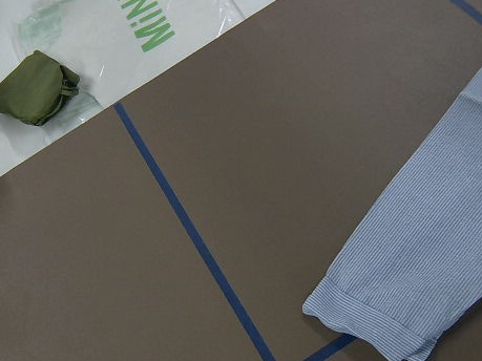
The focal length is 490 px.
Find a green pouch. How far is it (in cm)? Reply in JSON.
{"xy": [41, 84], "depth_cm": 74.5}
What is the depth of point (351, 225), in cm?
48.3
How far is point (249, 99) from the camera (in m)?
0.573
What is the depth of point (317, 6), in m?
0.604
